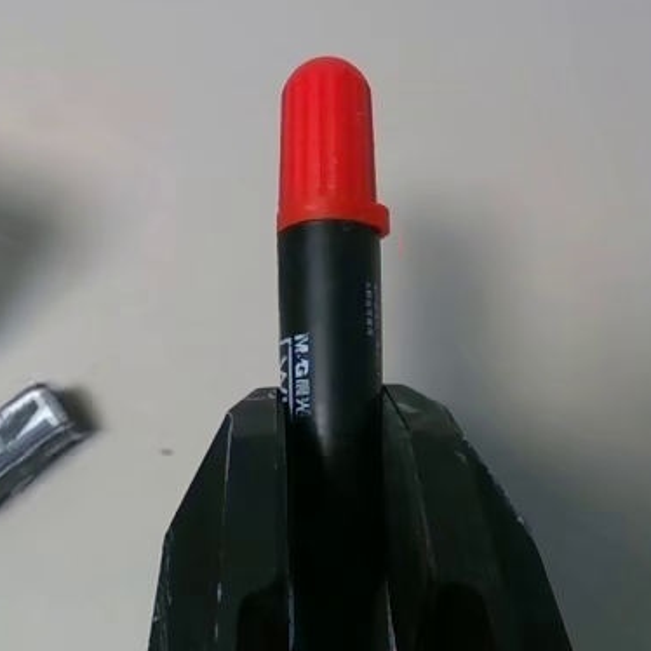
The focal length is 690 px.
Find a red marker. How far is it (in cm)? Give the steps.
Pixel: (329, 218)
Edges: (281, 378), (380, 378)
Size in the image = 380 - 281 = 99 px
Physical size ≈ 1.7 cm
Depth = focal length * physical size / size in the image = 690 * 1.7 / 99 = 11.8 cm
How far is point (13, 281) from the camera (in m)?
0.201
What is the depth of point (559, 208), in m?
0.181
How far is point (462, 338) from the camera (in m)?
0.174
